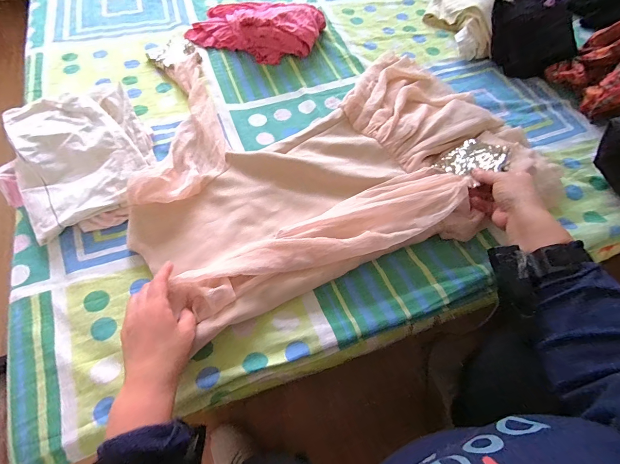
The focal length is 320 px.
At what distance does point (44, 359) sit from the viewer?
1.417 feet

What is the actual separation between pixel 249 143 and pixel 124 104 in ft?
0.732

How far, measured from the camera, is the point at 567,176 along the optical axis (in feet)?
1.922

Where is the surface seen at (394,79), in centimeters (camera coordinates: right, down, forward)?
(18.2, -32.7, 68.7)

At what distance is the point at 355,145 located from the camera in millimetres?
593

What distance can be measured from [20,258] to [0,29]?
5.967ft

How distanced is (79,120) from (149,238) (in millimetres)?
261

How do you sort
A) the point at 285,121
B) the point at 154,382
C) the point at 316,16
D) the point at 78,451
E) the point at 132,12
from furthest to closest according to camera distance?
the point at 132,12 → the point at 316,16 → the point at 285,121 → the point at 78,451 → the point at 154,382

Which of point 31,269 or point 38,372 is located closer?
point 38,372

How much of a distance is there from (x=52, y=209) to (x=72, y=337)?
203mm

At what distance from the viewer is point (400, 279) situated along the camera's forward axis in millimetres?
497

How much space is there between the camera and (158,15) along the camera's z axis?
0.815m

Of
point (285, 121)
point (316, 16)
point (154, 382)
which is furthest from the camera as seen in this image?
point (316, 16)

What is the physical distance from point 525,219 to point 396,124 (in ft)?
0.902

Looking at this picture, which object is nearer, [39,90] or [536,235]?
[536,235]

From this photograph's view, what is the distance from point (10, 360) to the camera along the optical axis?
43.5 centimetres

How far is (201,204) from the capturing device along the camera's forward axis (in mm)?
535

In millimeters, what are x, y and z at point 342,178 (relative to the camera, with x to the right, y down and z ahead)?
(57, -94, 564)

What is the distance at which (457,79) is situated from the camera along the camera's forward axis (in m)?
0.719

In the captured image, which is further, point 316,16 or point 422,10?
point 422,10

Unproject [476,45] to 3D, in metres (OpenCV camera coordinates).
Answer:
(0.378, -0.423, 0.725)

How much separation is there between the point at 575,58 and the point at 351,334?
2.487ft

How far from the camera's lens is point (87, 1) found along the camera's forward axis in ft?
2.667
